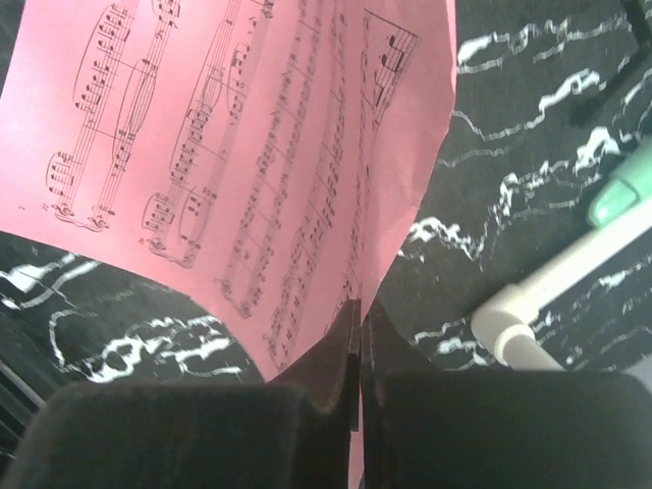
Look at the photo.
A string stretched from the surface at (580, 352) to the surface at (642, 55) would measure 10 inches.
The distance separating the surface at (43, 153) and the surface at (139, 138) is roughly 2 inches.
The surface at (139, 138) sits 10 inches from the camera.
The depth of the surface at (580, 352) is 15 inches.
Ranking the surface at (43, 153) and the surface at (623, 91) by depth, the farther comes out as the surface at (623, 91).
